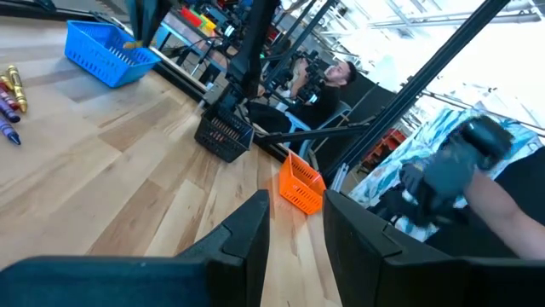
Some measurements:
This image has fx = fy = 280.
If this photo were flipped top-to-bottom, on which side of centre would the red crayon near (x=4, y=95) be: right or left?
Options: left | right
left
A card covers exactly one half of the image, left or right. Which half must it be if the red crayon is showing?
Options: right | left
right
